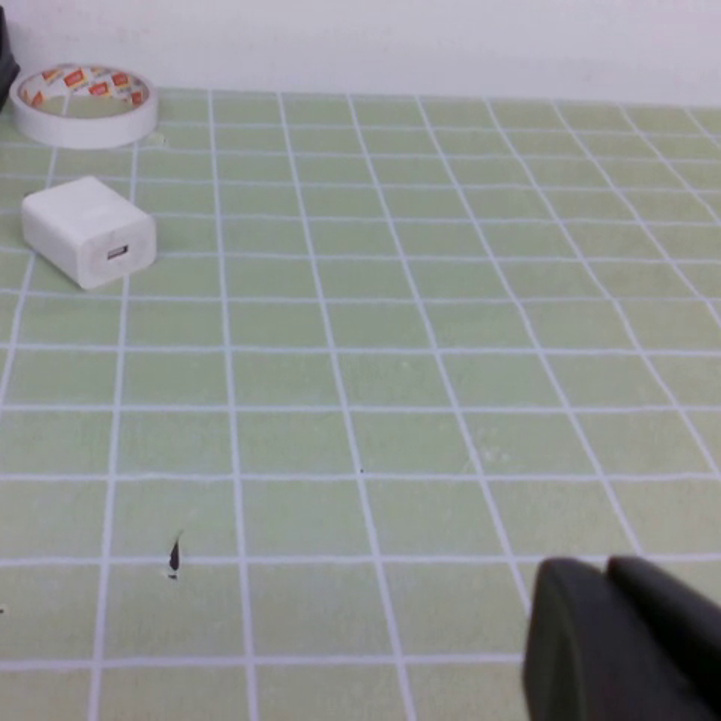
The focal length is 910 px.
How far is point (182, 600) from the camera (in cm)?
31.6
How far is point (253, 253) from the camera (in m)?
0.48
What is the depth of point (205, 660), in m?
0.30
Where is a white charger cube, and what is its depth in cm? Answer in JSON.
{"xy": [81, 224], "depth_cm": 44.1}
